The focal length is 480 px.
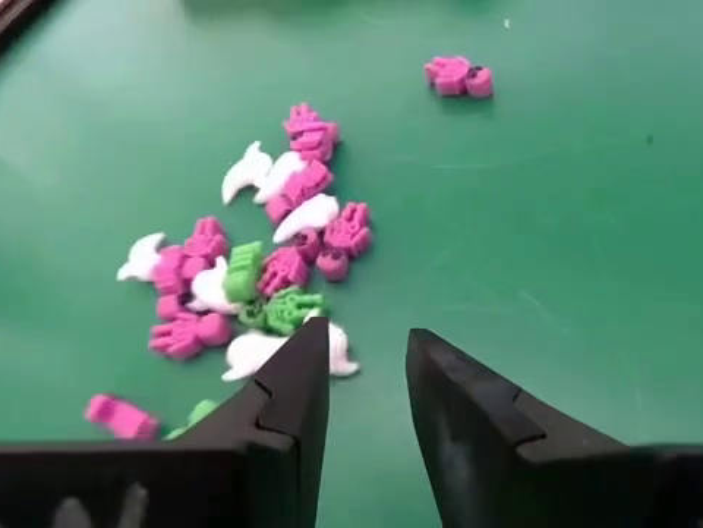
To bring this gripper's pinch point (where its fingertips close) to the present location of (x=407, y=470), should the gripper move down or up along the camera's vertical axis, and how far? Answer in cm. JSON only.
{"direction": "down", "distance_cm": 4.8}

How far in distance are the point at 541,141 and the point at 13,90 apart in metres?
0.45

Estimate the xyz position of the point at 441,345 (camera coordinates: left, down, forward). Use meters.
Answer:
(-0.017, 0.016, 0.094)

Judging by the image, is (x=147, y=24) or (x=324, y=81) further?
(x=147, y=24)

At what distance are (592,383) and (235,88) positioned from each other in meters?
0.26

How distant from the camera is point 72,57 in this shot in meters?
0.41

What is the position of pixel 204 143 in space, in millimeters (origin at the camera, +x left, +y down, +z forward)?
(88, -72, 281)

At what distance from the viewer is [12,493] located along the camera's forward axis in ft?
0.12

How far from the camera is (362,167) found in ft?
0.78

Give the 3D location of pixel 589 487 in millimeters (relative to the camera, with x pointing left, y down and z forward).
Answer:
(-23, 21, 46)

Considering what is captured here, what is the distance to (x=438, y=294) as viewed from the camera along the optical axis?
189mm

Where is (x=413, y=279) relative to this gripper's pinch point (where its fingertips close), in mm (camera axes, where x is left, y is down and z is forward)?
(-20, -12, 87)

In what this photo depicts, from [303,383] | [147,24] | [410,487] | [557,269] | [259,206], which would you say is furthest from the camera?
[147,24]

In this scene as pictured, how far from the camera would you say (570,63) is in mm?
238

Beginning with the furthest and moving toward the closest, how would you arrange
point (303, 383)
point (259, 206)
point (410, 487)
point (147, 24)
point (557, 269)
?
point (147, 24) > point (259, 206) > point (557, 269) > point (410, 487) > point (303, 383)

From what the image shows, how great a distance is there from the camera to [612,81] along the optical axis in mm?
225

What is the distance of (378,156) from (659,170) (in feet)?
0.39

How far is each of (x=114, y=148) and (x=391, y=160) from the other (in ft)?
0.62

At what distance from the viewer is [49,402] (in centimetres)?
20.9

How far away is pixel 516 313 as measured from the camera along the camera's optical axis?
0.576ft

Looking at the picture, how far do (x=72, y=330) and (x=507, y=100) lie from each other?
24.3cm

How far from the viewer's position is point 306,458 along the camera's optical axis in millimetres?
74

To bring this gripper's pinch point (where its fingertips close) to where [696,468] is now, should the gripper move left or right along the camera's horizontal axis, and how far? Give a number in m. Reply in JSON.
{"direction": "right", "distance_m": 0.021}

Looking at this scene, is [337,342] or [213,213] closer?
[337,342]

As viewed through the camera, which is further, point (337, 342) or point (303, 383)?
point (337, 342)

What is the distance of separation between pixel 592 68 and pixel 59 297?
293mm

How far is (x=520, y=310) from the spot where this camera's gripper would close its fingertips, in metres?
0.09
